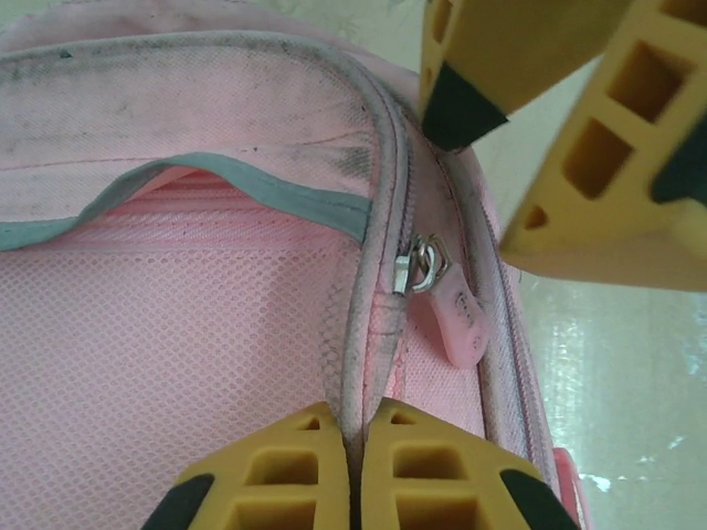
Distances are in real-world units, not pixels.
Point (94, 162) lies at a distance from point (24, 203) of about 0.023 m.
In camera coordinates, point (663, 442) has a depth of 0.205 m.
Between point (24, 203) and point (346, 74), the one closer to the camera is point (346, 74).
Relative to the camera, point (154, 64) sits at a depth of 0.114 m.
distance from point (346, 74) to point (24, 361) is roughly 0.110 m
